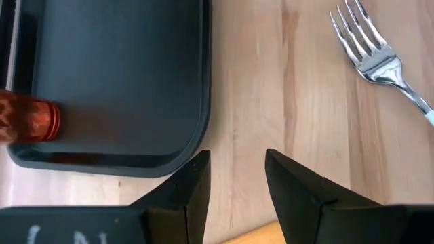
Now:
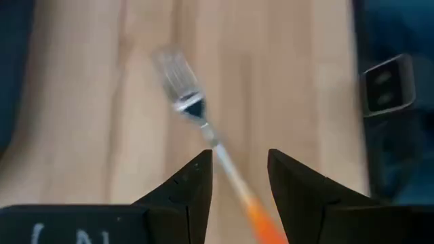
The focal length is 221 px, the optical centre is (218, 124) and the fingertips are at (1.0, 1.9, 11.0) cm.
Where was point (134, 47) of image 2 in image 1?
[299, 15]
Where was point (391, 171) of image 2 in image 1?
out of view
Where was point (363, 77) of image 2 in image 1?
out of view
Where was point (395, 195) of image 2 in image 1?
out of view
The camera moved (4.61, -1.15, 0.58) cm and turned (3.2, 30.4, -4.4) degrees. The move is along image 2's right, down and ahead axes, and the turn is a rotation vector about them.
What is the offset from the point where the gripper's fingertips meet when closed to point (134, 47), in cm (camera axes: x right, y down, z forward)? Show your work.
In image 1: (299, 15)
Lens distortion: small
Without the rotation = (299, 15) rotated by (-3.2, -30.4, 4.4) degrees = (185, 37)
Disparity in x = 185 − 134 = 51 px
Pixels from centre = 185 − 218 = -33 px
Depth = (focal length × move right − pixels from centre × move ahead) / disparity = (221 × 4.61 − (-33) × 0.58) / 51 = (1018.81 − (-19.14)) / 51 = 1037.95 / 51 = 20.4 cm
Right of the camera ≈ -7.9 cm
Down from the camera ≈ -7.2 cm
From the fingertips = (right, down, depth) − fingertips = (-7.9, -7.2, 20.4) − (1.0, 1.9, 11.0) = (-8.9, -9.1, 9.4) cm
Between the fingers? no
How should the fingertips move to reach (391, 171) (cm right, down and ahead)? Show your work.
In image 1: out of view, so can't triangulate
Depth ≈ 19.7 cm
Right of the camera ≈ 15.7 cm
Down from the camera ≈ 4.2 cm
From the fingertips = (right, down, depth) − fingertips = (15.7, 4.2, 19.7) − (1.0, 1.9, 11.0) = (14.7, 2.3, 8.7) cm
Between the fingers? no
